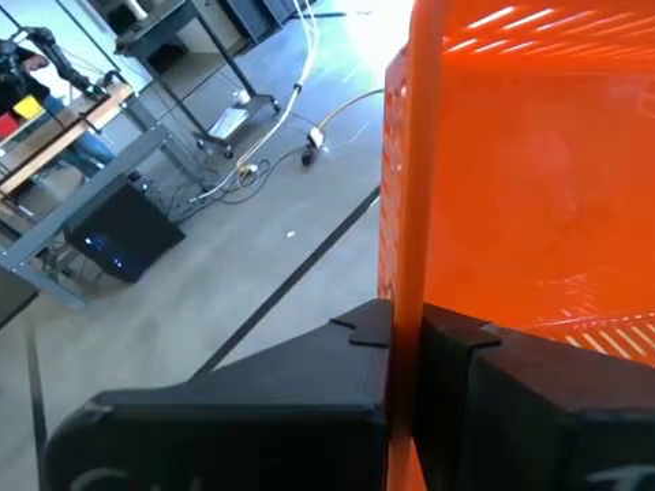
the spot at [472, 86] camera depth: 0.2 m.
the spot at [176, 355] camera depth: 2.4 m.
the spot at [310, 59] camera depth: 4.3 m.
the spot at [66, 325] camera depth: 3.3 m.
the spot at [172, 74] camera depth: 5.0 m.
